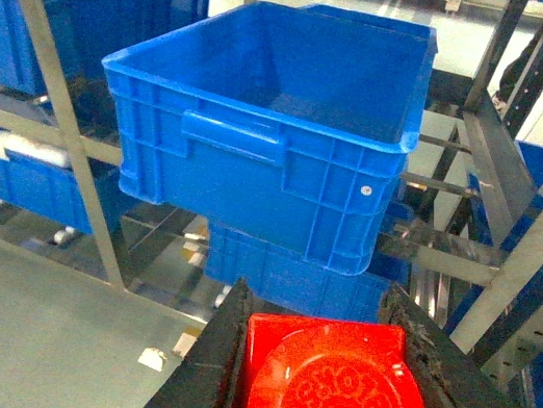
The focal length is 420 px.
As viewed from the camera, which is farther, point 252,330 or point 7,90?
point 7,90

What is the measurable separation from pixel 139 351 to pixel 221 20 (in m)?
0.851

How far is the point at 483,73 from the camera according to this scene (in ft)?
3.390

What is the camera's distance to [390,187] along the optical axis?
41.2cm

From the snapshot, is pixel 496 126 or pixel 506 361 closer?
pixel 506 361

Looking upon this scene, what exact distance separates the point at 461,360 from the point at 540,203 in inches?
17.95

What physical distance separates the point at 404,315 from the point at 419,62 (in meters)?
0.713

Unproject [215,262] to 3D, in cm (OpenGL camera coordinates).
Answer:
(-12.5, -13.2, -93.4)

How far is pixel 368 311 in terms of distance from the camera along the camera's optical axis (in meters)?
0.852

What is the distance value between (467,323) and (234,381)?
23.82 inches

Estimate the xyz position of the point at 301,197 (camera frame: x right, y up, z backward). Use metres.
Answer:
(0.029, 0.006, -0.416)

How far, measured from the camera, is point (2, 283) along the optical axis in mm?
1209

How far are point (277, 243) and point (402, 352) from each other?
391mm

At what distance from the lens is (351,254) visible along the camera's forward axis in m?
0.437

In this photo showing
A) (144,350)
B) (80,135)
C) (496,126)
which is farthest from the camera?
(144,350)

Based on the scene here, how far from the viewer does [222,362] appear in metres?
0.070

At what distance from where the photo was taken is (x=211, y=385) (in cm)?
6.5

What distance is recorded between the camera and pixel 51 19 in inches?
20.81

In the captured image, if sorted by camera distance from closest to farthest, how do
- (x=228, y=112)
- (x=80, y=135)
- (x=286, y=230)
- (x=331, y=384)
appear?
(x=331, y=384) < (x=228, y=112) < (x=286, y=230) < (x=80, y=135)

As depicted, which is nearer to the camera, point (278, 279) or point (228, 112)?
point (228, 112)

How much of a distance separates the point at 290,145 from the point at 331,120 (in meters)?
0.392

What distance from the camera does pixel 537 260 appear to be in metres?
0.477

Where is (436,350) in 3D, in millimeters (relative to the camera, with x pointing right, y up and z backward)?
(29, -26, -74)
